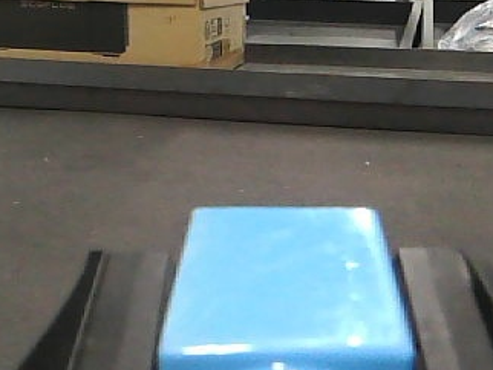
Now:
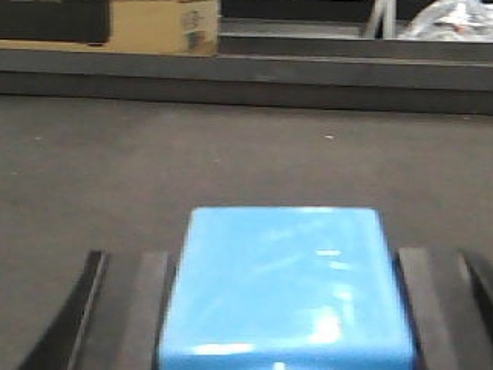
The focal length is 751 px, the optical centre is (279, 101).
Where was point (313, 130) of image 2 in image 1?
[346, 153]
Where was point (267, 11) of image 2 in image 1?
[297, 12]
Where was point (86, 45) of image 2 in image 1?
[101, 55]
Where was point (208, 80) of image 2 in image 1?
[233, 94]
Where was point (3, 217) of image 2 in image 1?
[2, 255]
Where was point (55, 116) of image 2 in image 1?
[67, 133]
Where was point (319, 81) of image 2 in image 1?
[353, 98]
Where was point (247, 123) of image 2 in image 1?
[274, 143]
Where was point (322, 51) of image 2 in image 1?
[356, 61]
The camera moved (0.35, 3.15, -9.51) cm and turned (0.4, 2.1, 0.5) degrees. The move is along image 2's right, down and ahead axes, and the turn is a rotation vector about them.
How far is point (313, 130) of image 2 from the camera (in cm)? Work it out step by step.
In image 1: (346, 153)
Lens distortion: small
With the camera's turn undone = (346, 153) rotated by (-0.4, -2.1, -0.5) degrees = (319, 158)
Disparity in y = 158 - 130 = 28 px
Pixels from centre = 158 - 101 = 57 px
Depth = (focal length * move down - pixels from centre * move ahead) / disparity = (751 * 3.15 - 57 * (-9.51)) / 28 = (2365.65 - (-542.07)) / 28 = 2907.72 / 28 = 103.8 cm
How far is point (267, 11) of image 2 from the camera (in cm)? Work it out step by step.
In image 1: (297, 12)
Lens distortion: small
With the camera's turn undone = (297, 12) rotated by (-0.4, -2.1, -0.5) degrees = (269, 17)
Disparity in y = 17 - 11 = 6 px, too small to triangulate
Depth: about 198.6 cm
